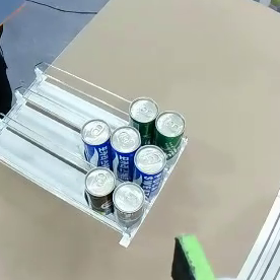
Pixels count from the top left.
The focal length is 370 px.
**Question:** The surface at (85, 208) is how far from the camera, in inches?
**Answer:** Roughly 26.9 in from the viewpoint.

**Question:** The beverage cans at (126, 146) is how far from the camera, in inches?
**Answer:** Roughly 23.7 in from the viewpoint.

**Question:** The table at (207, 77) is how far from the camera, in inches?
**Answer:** Roughly 33.3 in from the viewpoint.

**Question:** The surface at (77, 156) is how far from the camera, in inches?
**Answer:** Roughly 29.1 in from the viewpoint.

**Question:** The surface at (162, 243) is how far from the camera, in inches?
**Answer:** Roughly 26.4 in from the viewpoint.

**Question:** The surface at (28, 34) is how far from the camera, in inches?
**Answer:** Roughly 83.2 in from the viewpoint.

